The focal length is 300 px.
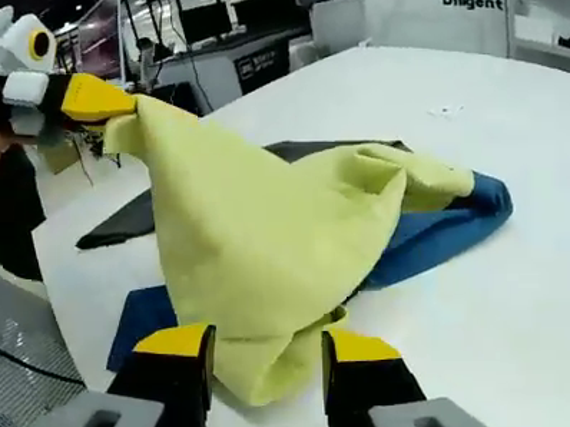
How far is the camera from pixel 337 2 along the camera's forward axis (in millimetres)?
1880

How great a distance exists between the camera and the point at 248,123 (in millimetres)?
549

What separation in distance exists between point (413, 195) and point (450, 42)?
3.263ft

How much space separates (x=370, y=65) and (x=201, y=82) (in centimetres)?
180.2

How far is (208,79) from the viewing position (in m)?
2.13

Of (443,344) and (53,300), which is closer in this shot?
(443,344)

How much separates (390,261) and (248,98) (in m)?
0.59

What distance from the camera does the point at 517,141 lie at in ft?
1.10

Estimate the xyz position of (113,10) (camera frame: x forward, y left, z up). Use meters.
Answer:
(0.472, 0.369, 0.442)

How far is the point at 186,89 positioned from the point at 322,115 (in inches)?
83.79

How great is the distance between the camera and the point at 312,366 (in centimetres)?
18.1

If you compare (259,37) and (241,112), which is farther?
(259,37)

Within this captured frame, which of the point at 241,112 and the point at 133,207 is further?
the point at 241,112

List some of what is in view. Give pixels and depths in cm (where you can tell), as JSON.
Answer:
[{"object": "yellow garment", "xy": [258, 227]}, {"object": "dark flat sheet", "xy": [123, 222], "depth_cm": 35.3}, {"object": "white table", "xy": [559, 262]}]

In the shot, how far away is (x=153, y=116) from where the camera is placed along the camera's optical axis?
0.16 meters

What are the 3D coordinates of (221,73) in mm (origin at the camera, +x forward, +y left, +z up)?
(2025, 460, 1029)

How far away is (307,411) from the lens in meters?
0.16

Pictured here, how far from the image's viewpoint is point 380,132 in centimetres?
42.3
